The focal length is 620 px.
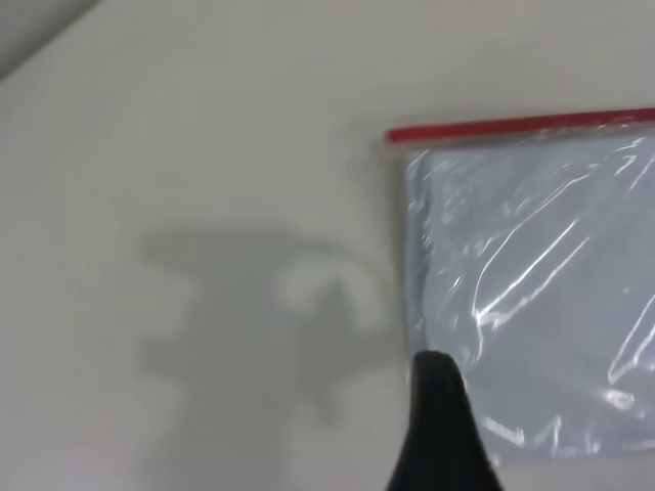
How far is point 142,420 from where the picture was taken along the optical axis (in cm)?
40.0

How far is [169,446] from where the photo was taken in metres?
0.402

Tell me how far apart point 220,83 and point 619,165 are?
0.896 feet

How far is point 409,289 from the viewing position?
0.415 m

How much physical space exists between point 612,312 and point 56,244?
1.206ft

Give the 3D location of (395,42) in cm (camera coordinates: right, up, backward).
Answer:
(4.0, 14.0, -41.8)

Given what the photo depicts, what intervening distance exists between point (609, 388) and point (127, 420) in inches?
12.64

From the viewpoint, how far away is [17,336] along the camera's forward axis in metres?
0.392

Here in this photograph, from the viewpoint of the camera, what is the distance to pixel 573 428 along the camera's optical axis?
0.432 m

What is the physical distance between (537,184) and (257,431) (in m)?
0.246

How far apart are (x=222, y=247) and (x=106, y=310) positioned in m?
0.082

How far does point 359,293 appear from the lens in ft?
1.361

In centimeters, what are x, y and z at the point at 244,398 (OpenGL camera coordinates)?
(-5.9, -9.4, -40.7)

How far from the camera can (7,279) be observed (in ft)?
1.286

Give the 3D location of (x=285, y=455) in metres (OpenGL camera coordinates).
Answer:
(-0.032, -0.133, -0.411)

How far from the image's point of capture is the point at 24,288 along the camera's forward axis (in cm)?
39.3

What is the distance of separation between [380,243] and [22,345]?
234 millimetres

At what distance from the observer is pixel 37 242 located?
0.394 meters
